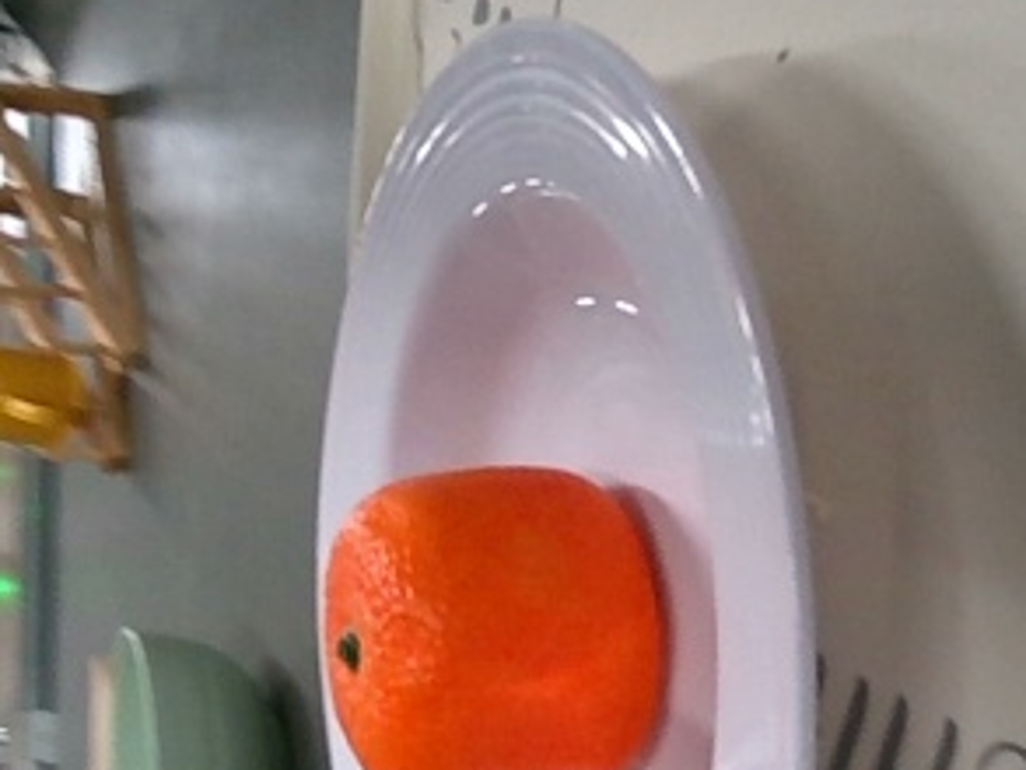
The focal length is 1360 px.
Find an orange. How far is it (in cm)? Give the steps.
Location: (498, 635)
Endpoints: (327, 635), (670, 635)
Span in pixels = 670 - 327 = 343 px
Actual span ≈ 6.3 cm
Distance = focal length * actual span / span in pixels = 1360 * 6.3 / 343 = 25.0 cm
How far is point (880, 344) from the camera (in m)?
0.204
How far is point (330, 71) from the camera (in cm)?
48.9
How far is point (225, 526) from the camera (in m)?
0.649
